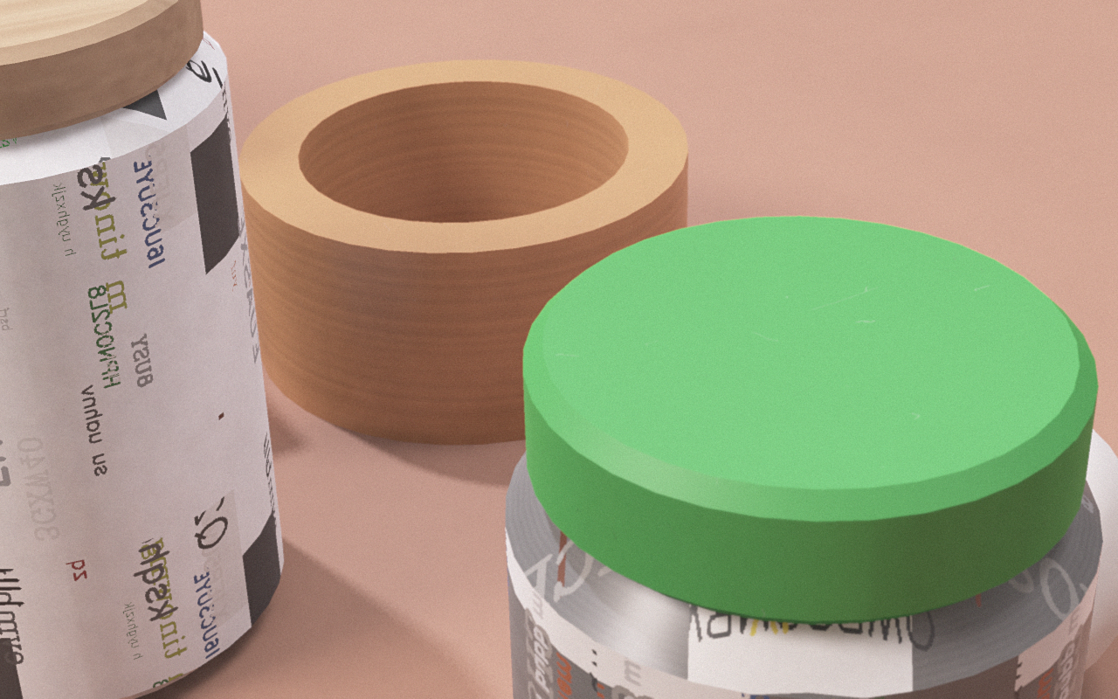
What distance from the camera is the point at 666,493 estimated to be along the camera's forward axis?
0.18m

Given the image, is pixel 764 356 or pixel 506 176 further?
pixel 506 176

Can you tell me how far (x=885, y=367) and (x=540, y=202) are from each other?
0.32 metres

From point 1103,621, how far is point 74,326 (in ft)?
0.58

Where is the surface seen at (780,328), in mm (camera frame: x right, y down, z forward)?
(22, -2, 199)

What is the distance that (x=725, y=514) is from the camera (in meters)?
0.18

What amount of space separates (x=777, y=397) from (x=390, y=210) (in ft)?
1.07

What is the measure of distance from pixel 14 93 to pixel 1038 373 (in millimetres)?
177

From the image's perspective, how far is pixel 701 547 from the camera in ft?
0.59

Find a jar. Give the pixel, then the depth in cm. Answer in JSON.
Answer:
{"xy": [803, 474], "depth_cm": 17.7}

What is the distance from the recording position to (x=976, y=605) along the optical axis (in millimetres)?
186

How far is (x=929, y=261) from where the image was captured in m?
0.21

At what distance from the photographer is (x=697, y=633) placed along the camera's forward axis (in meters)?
0.18

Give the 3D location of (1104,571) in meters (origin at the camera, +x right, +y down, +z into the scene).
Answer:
(0.091, 0.037, 0.336)

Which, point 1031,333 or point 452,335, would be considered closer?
point 1031,333

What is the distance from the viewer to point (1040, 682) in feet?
0.63

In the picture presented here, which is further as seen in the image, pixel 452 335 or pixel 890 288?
pixel 452 335

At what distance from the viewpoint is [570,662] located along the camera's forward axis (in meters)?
0.19
